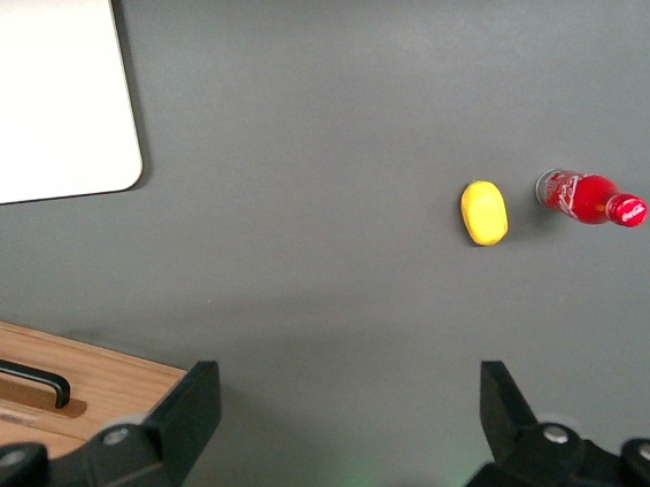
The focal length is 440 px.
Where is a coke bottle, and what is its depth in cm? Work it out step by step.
Location: (590, 199)
Opposite edges: (588, 223), (595, 174)
Apparent size = sqrt((595 - 588)**2 + (223 - 174)**2) = 49 px
Physical size ~ 5.1 cm
Distance from the camera = focal length * physical size / apparent size = 440 * 5.1 / 49 = 45.8 cm
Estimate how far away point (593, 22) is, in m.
0.533
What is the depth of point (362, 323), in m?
0.599
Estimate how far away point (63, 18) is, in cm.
54.1
